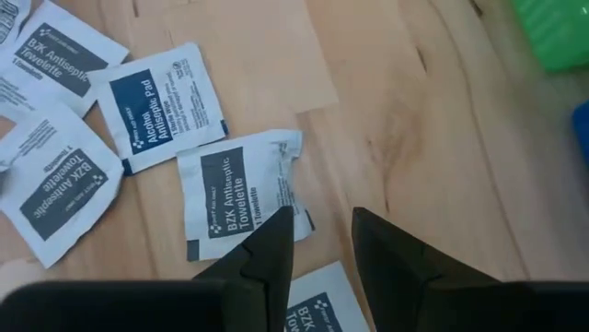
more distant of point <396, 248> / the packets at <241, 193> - the packets at <241, 193>
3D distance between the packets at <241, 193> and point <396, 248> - 7 cm
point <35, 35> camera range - 14 cm
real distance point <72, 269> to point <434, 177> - 16 cm
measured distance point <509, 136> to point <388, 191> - 6 cm
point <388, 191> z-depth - 13 cm
